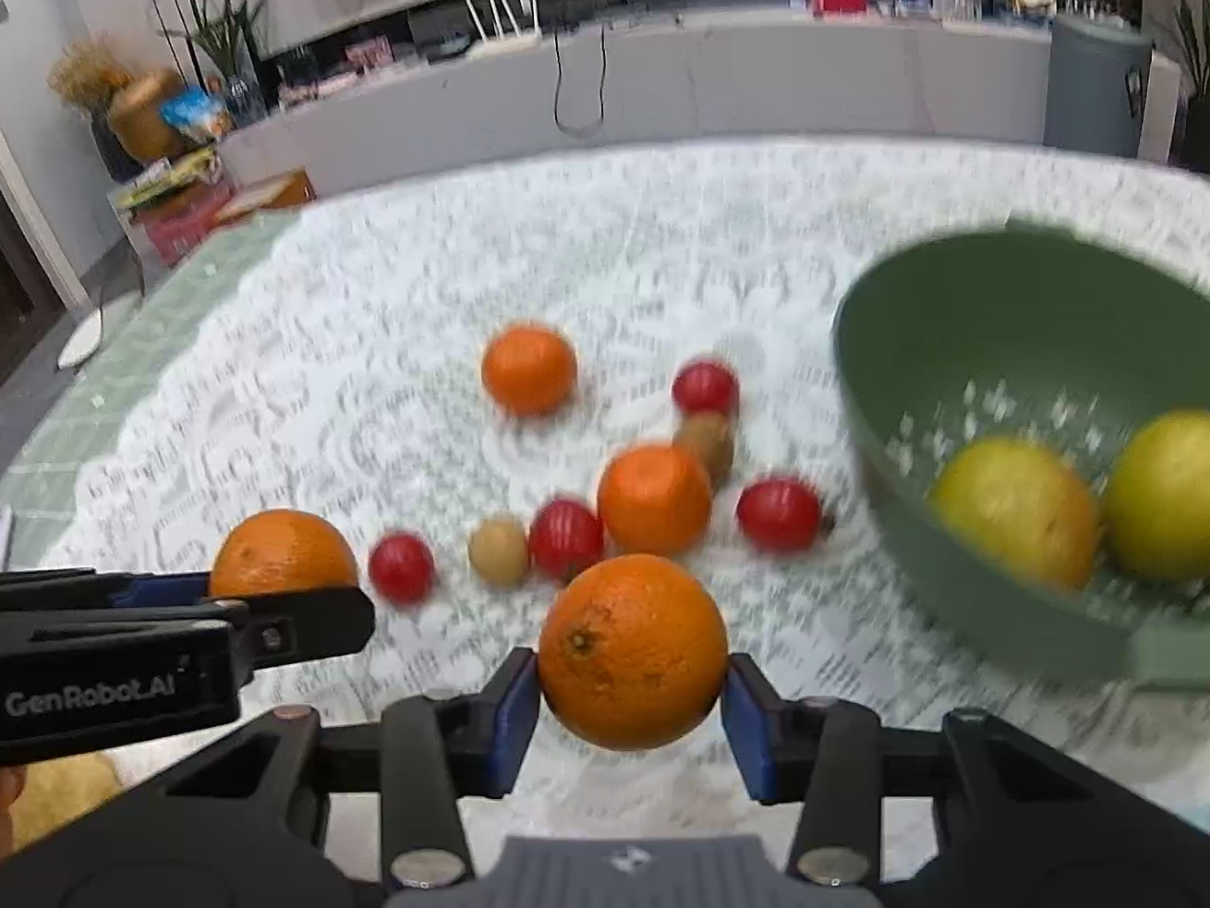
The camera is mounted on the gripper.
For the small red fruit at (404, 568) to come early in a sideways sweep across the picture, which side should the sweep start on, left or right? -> left
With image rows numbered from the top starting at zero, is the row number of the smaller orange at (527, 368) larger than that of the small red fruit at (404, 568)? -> no
